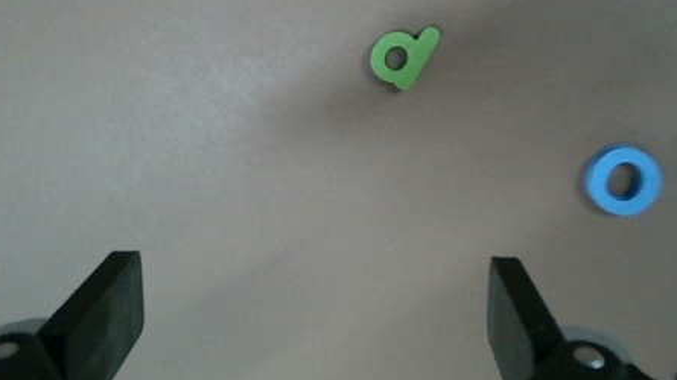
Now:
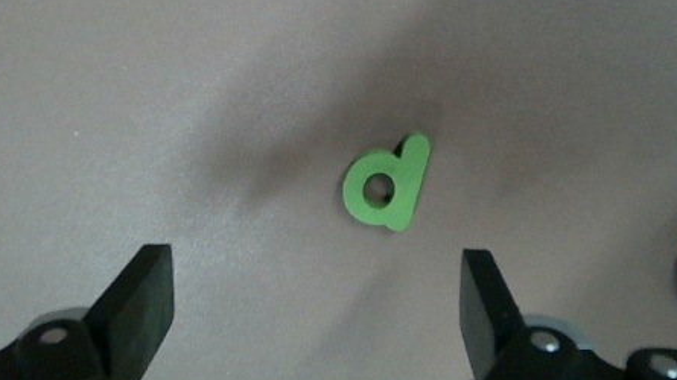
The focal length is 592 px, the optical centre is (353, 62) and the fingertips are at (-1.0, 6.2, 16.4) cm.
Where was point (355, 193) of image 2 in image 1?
[379, 56]
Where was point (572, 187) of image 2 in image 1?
[528, 94]
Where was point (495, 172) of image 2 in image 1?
[479, 67]
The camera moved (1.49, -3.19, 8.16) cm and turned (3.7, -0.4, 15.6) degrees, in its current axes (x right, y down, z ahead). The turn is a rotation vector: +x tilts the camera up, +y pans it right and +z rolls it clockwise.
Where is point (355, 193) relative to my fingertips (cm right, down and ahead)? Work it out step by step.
In image 1: (379, 56)
Lens distortion: small
Corrected for the turn = (379, 56) rotated by (-3.7, 0.4, -15.6) degrees = (386, 86)
Shift in y = 86 − 193 = -107 px
Pixels from centre = 86 − 62 = 24 px
Depth = (focal length × move down − pixels from centre × move ahead) ÷ shift = (592 × (-3.19) − 24 × 8.16) ÷ (-107) = (-1888.48 − 195.84) ÷ (-107) = -2084.32 ÷ (-107) = 19.5 cm
Right of the camera = (x − centre x) × depth ÷ focal length = (355 − 353) × 19.5 ÷ 592 = 0.1 cm
Down from the camera = (y − centre y) × depth ÷ focal length = (193 − 62) × 19.5 ÷ 592 = 4.3 cm
Offset = (right, down, depth) − fingertips = (0.1, 4.3, 19.5) − (-1.0, 6.2, 16.4) = (1.1, -1.9, 3.1) cm
Between the fingers? no
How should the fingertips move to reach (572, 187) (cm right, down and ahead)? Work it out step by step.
In image 1: (528, 94)
Lens distortion: small
Corrected for the turn = (528, 94) rotated by (-3.7, 0.4, -15.6) degrees = (540, 83)
Shift in y = 83 − 187 = -104 px
Pixels from centre = 83 − 62 = 21 px
Depth = (focal length × move down − pixels from centre × move ahead) ÷ shift = (592 × (-3.19) − 21 × 8.16) ÷ (-104) = (-1888.48 − 171.36) ÷ (-104) = -2059.84 ÷ (-104) = 19.8 cm
Right of the camera = (x − centre x) × depth ÷ focal length = (572 − 353) × 19.8 ÷ 592 = 7.3 cm
Down from the camera = (y − centre y) × depth ÷ focal length = (187 − 62) × 19.8 ÷ 592 = 4.2 cm
Offset = (right, down, depth) − fingertips = (7.3, 4.2, 19.8) − (-1.0, 6.2, 16.4) = (8.3, -2.0, 3.4) cm
Between the fingers? no
